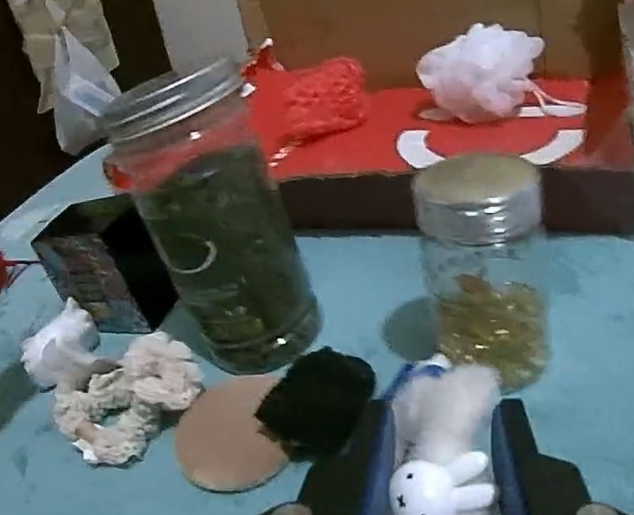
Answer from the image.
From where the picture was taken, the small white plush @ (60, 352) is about 0.24 meters away.
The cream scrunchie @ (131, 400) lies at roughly 0.22 meters from the camera.
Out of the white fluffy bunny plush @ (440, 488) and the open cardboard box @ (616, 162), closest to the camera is the white fluffy bunny plush.
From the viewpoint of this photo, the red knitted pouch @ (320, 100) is 0.43 meters away.
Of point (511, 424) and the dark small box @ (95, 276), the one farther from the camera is the dark small box @ (95, 276).
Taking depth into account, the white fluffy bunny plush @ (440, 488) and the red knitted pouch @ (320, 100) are 0.37 meters apart.
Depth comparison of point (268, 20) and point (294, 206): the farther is point (268, 20).
